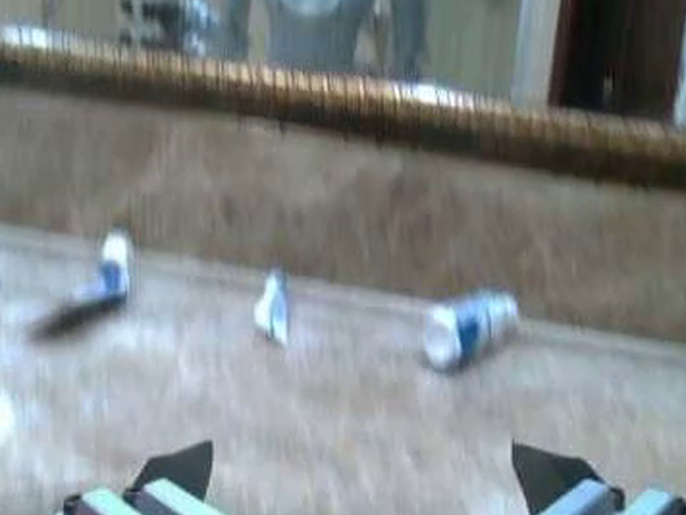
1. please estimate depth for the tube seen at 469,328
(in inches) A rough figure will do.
22 in.
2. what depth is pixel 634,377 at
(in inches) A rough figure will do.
24 in.
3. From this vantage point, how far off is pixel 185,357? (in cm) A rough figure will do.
52 cm.
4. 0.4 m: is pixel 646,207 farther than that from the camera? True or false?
True.
